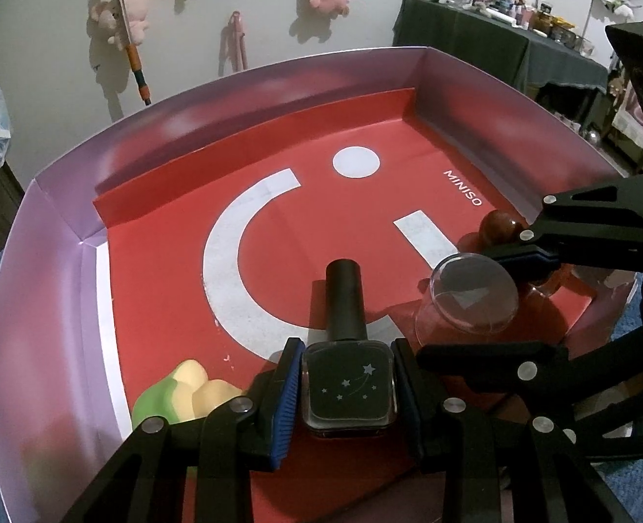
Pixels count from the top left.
Input: Camera-to-point (181, 415) range? Reply in plain English.
Output: In camera coordinates, point (181, 415) has a depth of 0.081 meters.
Input: Camera-to-point (285, 317) range? Reply in plain English.
Output: In camera coordinates, point (285, 317) has a depth of 0.139 meters.
Input: Camera-to-point (198, 292) range? Reply in plain English.
Output: In camera coordinates, point (198, 292) has a depth of 0.149 meters.
